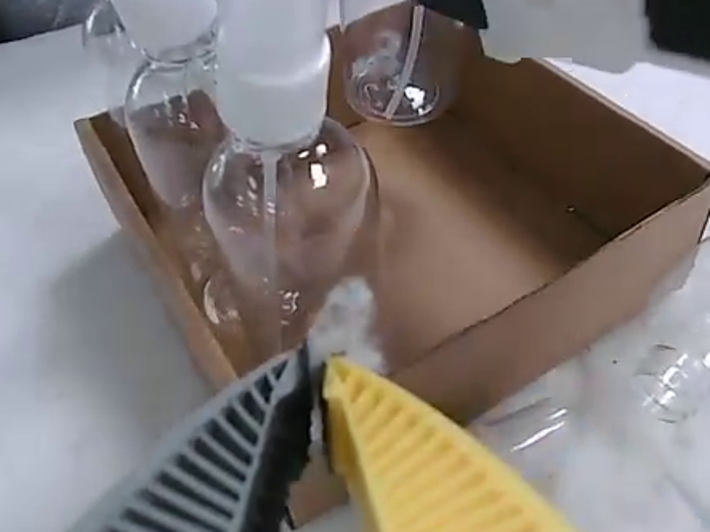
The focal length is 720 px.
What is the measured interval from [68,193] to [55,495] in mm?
171

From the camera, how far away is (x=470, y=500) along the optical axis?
3.94 inches

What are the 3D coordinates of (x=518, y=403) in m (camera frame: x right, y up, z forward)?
(0.054, -0.046, 0.241)

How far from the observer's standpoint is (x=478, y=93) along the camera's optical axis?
32.9 cm

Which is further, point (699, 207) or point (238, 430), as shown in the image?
point (699, 207)

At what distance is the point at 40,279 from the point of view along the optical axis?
316mm

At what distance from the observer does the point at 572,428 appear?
0.760ft

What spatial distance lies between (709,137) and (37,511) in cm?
30.8

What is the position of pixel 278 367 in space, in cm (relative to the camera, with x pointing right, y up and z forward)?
(-1.4, -1.8, 13.2)

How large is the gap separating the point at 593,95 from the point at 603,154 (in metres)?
0.02

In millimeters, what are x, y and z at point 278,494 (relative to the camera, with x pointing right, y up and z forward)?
(-12, -34, 110)

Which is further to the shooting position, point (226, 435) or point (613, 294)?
point (613, 294)

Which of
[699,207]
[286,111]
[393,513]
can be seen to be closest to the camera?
[393,513]

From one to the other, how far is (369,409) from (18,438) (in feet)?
0.58

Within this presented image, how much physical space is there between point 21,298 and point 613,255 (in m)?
0.24

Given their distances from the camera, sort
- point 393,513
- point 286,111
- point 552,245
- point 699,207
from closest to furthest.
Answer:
1. point 393,513
2. point 286,111
3. point 699,207
4. point 552,245

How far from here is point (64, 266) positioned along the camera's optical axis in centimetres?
31.9

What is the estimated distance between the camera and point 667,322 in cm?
25.5

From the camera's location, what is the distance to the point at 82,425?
254 mm

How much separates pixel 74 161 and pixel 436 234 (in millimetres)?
196

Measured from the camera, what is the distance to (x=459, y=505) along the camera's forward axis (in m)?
0.10

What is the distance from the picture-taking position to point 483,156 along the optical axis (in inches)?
13.22

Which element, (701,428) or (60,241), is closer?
(701,428)
